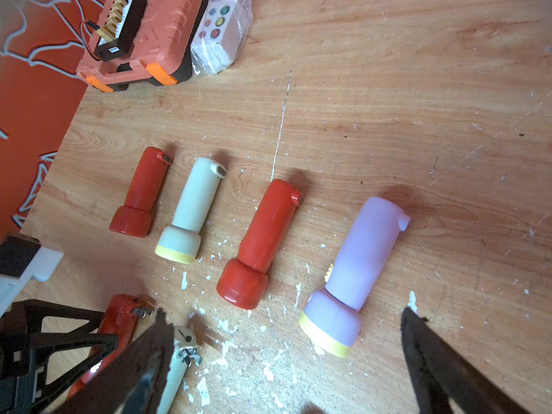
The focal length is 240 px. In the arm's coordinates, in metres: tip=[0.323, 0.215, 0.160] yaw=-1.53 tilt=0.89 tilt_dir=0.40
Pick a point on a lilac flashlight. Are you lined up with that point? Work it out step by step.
Lilac flashlight: at (358, 267)
Where the gripper would land if lowered vertically: (343, 310)
Gap right in the picture ≈ 0.013 m
Gap up in the picture ≈ 0.030 m
Picture right, in the arm's axes = (cos(yaw), sin(yaw)) = (cos(-1.53), sin(-1.53)) = (0.041, -0.999)
Picture up, in the arm's axes = (-sin(yaw), cos(yaw)) = (0.999, 0.041)
Move = gap right × picture right + gap up × picture up = 0.013 × (0.041, -0.999) + 0.030 × (0.999, 0.041) = (0.031, -0.012) m
Target = tip + move = (0.323, 0.215) + (0.031, -0.012) = (0.354, 0.203) m
Length of the move = √(0.031² + (-0.012)²) = 0.033 m
Lined up (within 0.02 m)? 0.033 ≥ 0.02, so no
